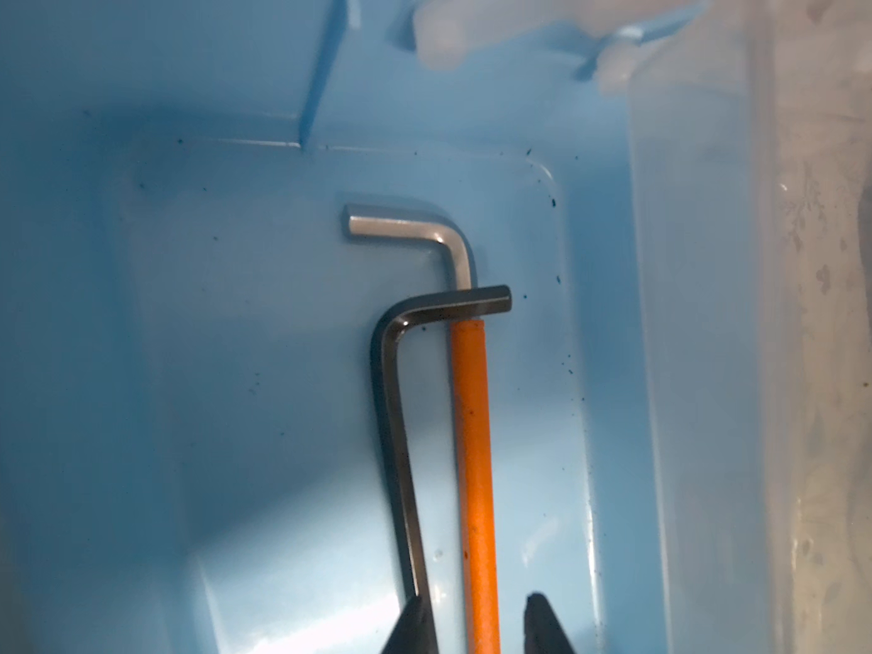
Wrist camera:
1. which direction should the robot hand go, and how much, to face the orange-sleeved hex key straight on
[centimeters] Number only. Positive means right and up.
-3, +7
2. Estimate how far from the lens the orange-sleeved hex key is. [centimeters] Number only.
12
